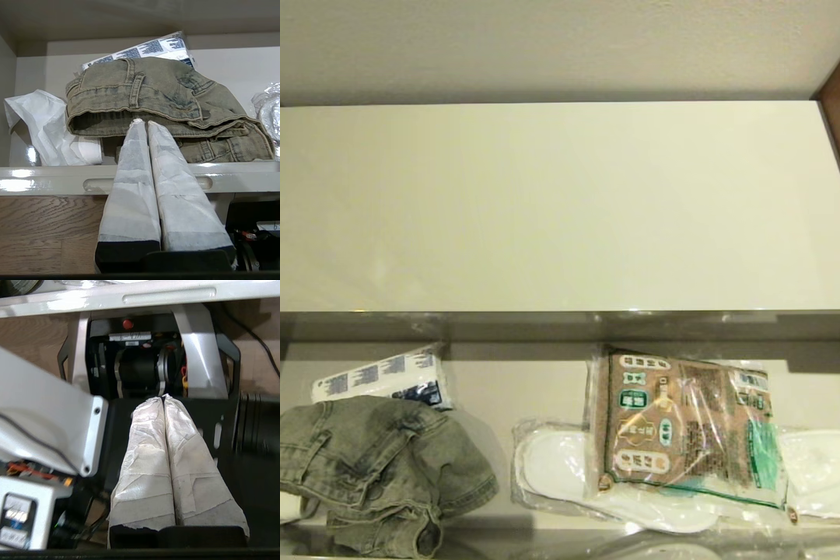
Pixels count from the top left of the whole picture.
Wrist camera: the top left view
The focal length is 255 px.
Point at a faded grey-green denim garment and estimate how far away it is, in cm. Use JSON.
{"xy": [154, 93], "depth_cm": 32.4}
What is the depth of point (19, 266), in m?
0.81
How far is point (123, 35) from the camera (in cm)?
50.2
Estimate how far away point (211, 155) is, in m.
0.31
